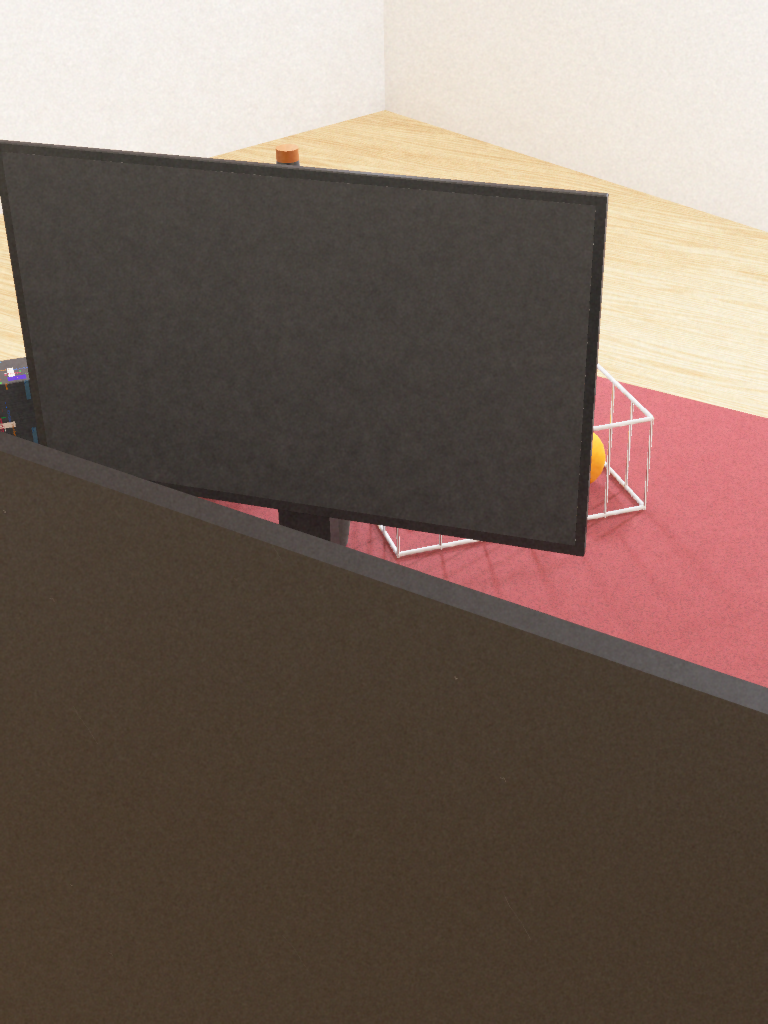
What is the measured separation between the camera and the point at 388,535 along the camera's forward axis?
66.56 inches

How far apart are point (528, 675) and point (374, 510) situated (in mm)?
643

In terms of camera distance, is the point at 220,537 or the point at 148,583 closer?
the point at 220,537

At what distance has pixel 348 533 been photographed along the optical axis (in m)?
1.68

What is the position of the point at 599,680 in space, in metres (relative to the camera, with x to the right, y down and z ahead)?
(0.114, 0.089, 0.775)

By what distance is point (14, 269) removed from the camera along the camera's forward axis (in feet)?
4.65

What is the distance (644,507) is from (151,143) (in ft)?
11.61

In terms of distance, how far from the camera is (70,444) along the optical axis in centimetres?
150.7

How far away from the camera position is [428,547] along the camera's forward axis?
1667 millimetres

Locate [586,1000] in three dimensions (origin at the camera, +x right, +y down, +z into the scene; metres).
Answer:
(0.124, 0.299, 0.900)

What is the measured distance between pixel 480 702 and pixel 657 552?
87.0 cm

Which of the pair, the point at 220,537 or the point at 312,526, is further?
the point at 312,526

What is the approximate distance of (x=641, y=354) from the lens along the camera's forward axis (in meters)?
3.68

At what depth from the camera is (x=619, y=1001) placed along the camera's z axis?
884mm

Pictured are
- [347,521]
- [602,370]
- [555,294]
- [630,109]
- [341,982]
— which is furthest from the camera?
[630,109]

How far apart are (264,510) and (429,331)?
0.50 metres

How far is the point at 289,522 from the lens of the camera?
1484 millimetres
